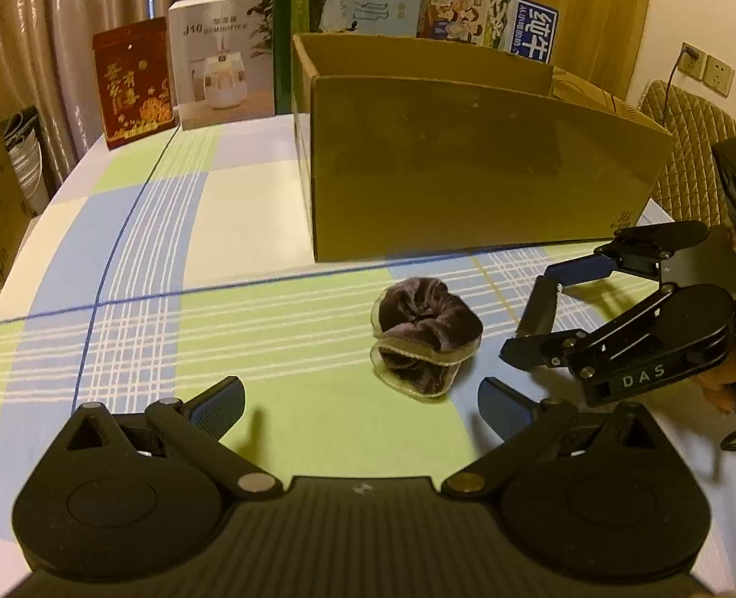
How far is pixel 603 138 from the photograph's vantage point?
0.207m

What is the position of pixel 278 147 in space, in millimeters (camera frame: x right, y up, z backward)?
(-101, 172, -373)

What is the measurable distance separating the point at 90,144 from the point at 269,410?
58.91 inches

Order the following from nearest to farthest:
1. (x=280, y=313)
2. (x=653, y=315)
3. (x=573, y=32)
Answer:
1. (x=653, y=315)
2. (x=280, y=313)
3. (x=573, y=32)

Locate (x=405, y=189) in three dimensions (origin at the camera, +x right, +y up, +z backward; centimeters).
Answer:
(2.3, 6.8, -21.4)

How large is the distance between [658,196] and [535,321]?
2.715 ft

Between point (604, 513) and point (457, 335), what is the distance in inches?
5.08

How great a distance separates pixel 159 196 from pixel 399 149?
244mm

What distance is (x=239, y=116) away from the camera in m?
0.425

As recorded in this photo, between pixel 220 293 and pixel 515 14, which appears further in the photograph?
pixel 515 14

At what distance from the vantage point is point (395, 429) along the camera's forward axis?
172 mm

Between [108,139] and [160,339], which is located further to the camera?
[108,139]

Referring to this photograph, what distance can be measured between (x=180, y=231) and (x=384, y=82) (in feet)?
0.659

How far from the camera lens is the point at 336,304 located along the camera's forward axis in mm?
226

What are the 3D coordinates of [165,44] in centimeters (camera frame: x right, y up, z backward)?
(-25.8, 32.6, -31.7)

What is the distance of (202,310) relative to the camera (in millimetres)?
212

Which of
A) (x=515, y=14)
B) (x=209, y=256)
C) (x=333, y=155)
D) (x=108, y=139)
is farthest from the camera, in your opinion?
(x=515, y=14)

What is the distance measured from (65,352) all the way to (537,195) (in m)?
0.355

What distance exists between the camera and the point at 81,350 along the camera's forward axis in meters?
0.179

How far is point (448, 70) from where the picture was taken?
34.1cm

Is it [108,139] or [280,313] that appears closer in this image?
[280,313]

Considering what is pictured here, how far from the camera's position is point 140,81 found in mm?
335

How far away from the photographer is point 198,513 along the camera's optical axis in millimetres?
48
